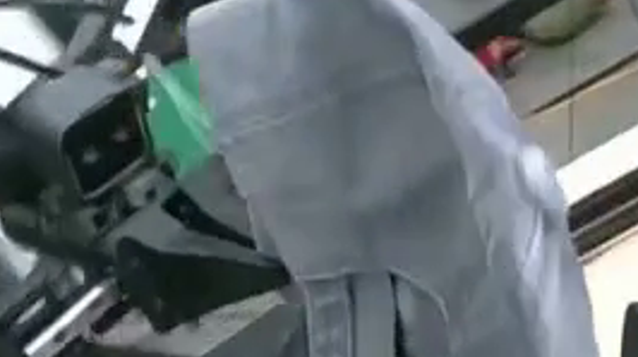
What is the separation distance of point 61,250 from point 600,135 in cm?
259.2

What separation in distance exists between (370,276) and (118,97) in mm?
173

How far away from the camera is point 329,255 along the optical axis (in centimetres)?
26.3

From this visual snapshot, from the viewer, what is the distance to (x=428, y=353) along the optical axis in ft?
0.787

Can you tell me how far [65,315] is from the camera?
1.163 feet

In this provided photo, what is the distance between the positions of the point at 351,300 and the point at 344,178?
42 millimetres

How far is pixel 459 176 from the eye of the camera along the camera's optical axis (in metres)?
0.225

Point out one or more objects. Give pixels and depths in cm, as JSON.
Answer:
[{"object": "hat", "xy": [416, 250], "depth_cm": 24.3}]

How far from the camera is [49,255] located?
1.312 ft

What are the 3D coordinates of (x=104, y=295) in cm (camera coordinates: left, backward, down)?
(9.7, -36.4, 5.4)

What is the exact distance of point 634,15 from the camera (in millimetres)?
3366

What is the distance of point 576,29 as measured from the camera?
11.442 feet

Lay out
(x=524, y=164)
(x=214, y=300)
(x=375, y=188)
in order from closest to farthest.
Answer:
(x=524, y=164) < (x=375, y=188) < (x=214, y=300)

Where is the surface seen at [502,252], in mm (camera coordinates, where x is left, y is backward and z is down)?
(-51, -212, 21)

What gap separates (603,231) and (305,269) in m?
0.539

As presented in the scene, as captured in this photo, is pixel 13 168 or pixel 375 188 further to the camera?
pixel 13 168

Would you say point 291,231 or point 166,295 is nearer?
point 291,231

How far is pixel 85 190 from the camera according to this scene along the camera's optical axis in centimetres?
37.4
